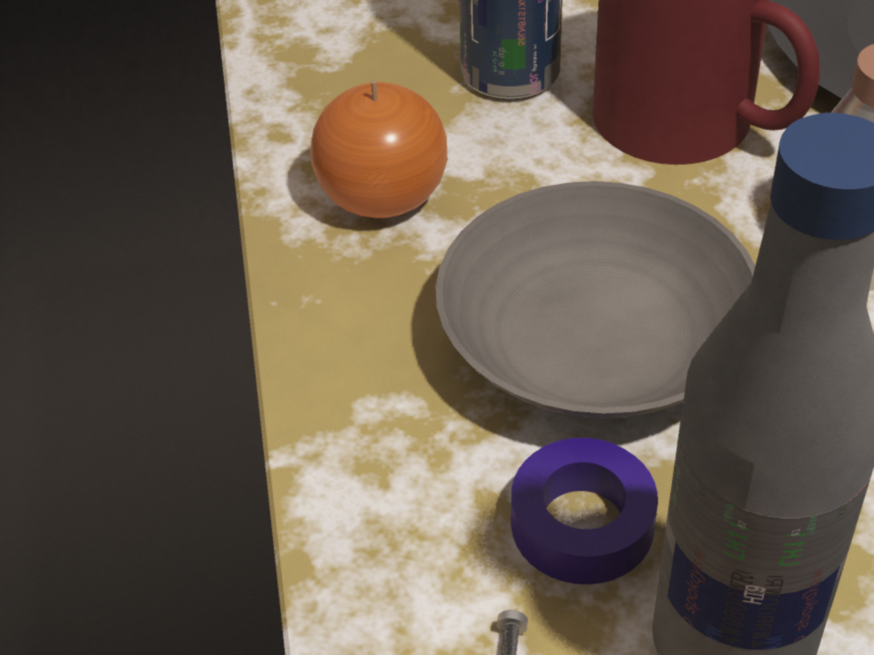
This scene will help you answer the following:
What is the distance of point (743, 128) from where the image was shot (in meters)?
0.714

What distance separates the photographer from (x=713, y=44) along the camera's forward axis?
65.9cm

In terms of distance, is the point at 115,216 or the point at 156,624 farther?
the point at 115,216

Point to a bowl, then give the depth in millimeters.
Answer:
(590, 295), 645 millimeters

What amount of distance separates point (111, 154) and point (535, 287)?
1.371 metres

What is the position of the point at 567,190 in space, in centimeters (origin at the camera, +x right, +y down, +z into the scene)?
(6.0, -6.3, 65.3)

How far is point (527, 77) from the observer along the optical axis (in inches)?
29.01

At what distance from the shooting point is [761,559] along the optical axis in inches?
17.34

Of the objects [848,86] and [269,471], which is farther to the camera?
[848,86]

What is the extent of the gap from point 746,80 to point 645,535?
0.257m

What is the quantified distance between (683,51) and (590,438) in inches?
7.98

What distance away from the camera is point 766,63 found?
2.509 ft

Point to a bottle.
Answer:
(779, 417)

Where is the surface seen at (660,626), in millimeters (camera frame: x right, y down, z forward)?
(80, 107, 511)

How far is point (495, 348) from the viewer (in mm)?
618

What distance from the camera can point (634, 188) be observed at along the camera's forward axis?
0.650 metres

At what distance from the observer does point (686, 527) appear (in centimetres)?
45.5

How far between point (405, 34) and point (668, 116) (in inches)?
7.01

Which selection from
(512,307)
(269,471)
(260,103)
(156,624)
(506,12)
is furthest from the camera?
(156,624)
